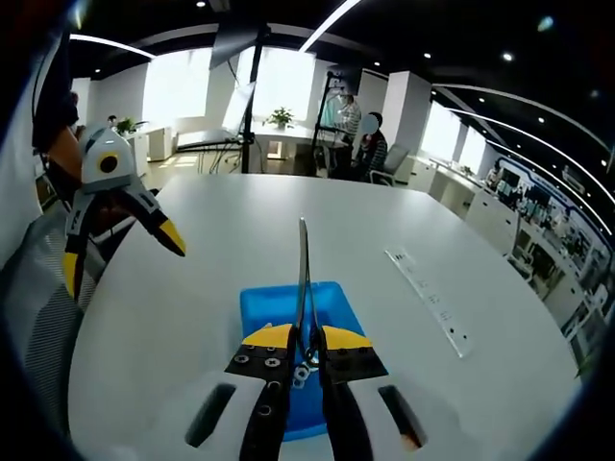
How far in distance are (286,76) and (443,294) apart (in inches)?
171.26

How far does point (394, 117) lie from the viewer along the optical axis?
11.053 feet

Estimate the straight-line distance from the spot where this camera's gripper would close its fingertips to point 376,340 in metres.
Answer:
0.162

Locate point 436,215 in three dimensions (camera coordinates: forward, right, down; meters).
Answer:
(0.693, 0.510, -0.078)

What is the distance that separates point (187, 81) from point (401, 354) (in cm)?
487.7

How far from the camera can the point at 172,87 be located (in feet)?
8.636

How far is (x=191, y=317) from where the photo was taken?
0.217 metres

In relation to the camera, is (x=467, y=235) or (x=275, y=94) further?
(x=275, y=94)

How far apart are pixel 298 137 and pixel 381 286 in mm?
2067

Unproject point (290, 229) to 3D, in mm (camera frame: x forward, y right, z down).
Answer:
(435, -38, -13)

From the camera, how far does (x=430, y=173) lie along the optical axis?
252.5 centimetres

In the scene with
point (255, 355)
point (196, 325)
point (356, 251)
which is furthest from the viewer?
point (356, 251)

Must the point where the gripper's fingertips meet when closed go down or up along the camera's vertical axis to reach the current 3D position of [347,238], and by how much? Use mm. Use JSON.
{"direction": "up", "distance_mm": 54}

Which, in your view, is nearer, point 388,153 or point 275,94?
point 388,153

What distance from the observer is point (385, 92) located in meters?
3.536

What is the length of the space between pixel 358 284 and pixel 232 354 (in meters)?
0.224

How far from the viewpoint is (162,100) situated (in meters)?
2.700

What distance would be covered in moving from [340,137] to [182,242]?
227.0 centimetres

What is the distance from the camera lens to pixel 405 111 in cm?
316.1

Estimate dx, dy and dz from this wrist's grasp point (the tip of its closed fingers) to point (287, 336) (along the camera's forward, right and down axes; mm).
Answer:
(-35, -14, -12)

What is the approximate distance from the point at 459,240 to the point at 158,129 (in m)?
4.481

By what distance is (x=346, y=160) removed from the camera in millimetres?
2350

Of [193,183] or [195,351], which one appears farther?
[193,183]

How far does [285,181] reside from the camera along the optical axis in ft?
2.234

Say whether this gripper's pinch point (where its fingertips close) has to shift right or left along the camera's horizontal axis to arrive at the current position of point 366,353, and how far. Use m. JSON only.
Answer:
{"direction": "right", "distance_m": 0.021}

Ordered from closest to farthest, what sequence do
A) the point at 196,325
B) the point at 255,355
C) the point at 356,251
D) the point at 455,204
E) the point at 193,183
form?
the point at 255,355
the point at 196,325
the point at 356,251
the point at 193,183
the point at 455,204

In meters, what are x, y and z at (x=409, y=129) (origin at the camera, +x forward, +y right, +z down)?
(3.391, 2.078, -2.180)
